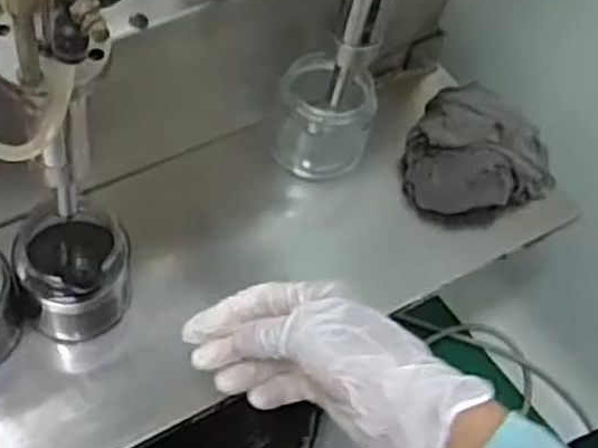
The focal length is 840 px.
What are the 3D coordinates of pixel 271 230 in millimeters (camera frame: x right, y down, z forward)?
(-23, 5, 641)

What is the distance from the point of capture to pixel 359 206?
0.617 meters

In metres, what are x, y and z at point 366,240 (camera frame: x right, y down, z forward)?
(0.046, 0.012, 0.621)

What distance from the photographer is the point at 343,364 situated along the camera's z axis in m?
0.380

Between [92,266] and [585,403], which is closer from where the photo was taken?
[92,266]

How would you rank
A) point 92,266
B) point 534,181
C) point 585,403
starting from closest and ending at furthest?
point 92,266, point 534,181, point 585,403

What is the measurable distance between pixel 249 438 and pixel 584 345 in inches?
12.79

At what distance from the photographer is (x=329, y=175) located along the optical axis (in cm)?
61.4

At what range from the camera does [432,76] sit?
0.675m

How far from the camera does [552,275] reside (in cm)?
85.0

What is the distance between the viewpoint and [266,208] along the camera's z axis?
637mm

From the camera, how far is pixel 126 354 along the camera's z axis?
2.158 ft

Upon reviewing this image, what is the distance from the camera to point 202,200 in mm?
640

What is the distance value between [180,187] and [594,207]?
0.408 m

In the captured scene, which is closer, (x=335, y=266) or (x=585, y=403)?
(x=335, y=266)

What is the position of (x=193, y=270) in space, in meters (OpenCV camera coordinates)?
(-0.084, 0.037, 0.656)

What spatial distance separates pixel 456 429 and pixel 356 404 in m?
0.043

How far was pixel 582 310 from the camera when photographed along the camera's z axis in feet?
2.722

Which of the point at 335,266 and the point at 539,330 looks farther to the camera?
the point at 539,330

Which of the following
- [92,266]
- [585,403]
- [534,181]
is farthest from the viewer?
[585,403]

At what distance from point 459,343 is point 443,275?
31.4 centimetres

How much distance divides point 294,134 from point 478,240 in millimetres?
146

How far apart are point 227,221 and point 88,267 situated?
209 mm
